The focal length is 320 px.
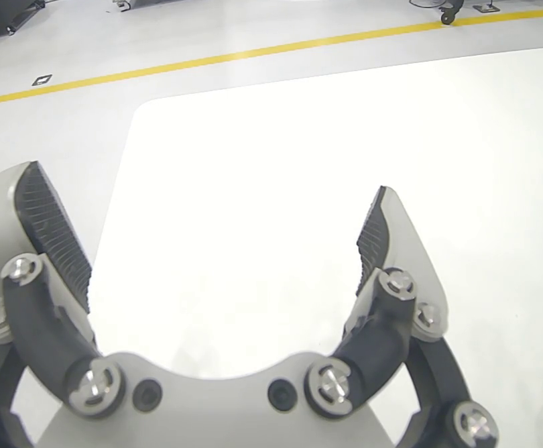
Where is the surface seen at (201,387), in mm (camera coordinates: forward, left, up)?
(63, 13, -31)

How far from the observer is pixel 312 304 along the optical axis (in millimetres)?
265

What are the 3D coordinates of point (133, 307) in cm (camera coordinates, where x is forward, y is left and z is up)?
(26.5, 11.5, -7.0)

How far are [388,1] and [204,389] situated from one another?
2619 millimetres

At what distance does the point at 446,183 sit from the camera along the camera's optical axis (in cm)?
32.3

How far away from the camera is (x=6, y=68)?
1.985 meters

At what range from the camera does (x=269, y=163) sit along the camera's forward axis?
1.140ft

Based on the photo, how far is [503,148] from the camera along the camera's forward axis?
343 mm

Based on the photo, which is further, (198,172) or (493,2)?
(493,2)

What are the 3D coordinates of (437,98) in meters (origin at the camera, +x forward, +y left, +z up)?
(0.395, -0.201, 0.151)

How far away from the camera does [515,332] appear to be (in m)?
0.249

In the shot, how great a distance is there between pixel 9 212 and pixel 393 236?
0.388ft

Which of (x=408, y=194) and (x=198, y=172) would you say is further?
(x=198, y=172)

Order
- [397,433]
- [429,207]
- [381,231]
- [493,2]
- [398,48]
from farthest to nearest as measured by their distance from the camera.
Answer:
1. [493,2]
2. [398,48]
3. [429,207]
4. [397,433]
5. [381,231]

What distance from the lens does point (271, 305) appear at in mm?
265

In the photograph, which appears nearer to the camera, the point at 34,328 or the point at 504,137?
the point at 34,328

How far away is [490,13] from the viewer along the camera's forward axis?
185.3cm

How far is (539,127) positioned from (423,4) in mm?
2200

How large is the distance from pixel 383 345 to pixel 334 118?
343mm

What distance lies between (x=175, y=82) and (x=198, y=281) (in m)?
1.670

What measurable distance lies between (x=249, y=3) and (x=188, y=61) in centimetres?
89.8

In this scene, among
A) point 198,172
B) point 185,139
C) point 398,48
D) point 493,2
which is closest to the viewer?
point 198,172

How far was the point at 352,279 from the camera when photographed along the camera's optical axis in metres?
0.275
